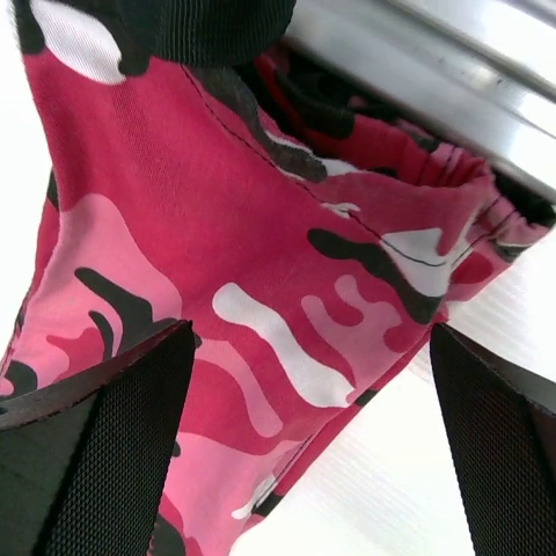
Could you estimate how far the fabric at [248, 202] is from the camera (mm)? -> about 163 mm
What's the left-right separation from the fingertips to the fabric at [248, 202] (mm)? -> left: 22 mm
